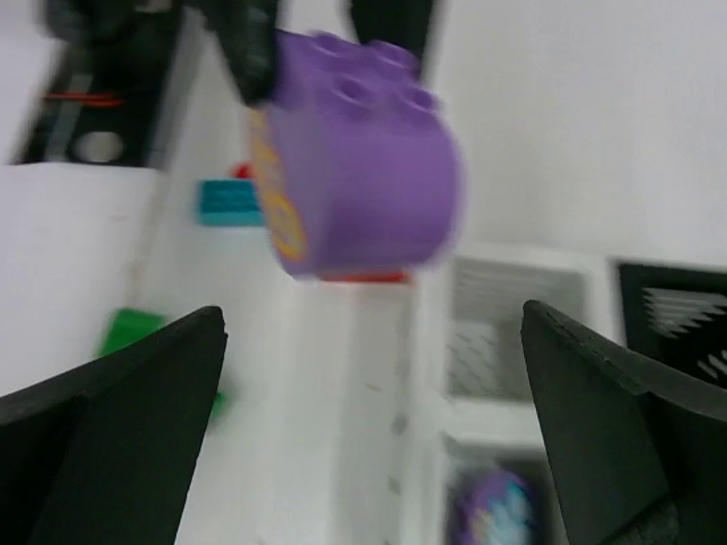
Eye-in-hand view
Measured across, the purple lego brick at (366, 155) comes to 4.0 cm.
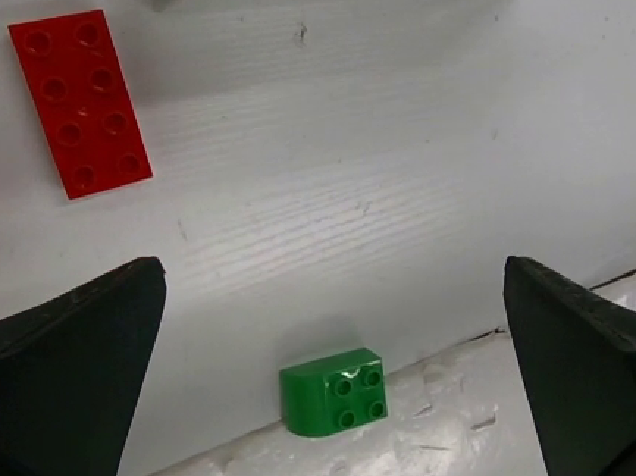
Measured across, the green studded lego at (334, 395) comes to 3.5 cm.
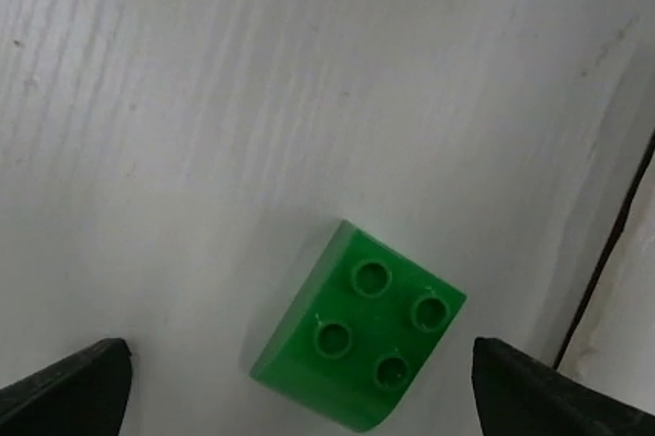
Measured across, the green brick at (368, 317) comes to 3.4 cm.
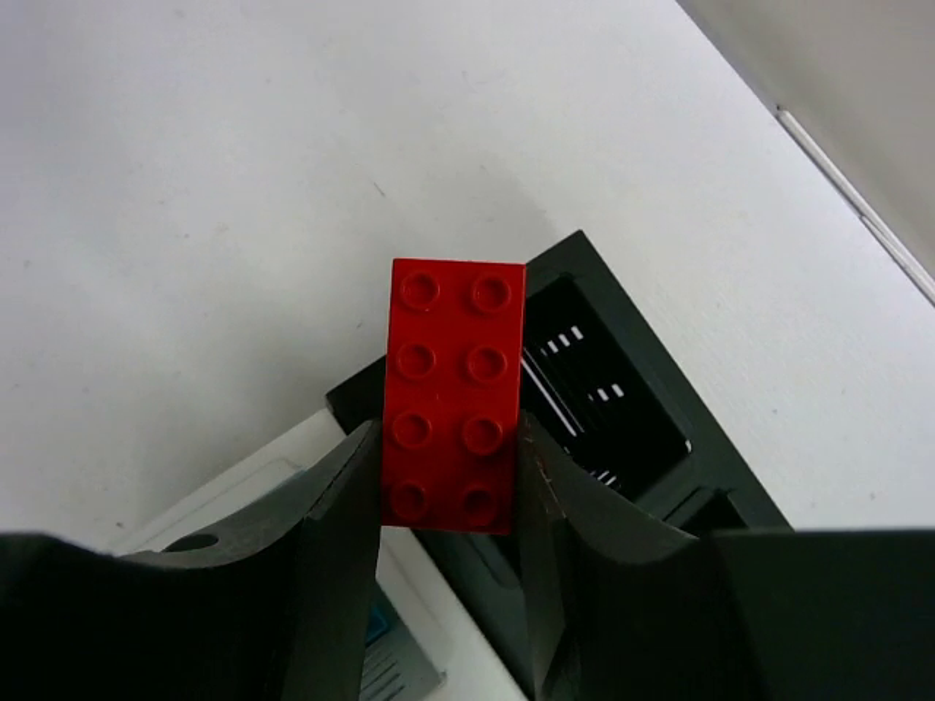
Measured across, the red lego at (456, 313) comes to 3.0 cm.
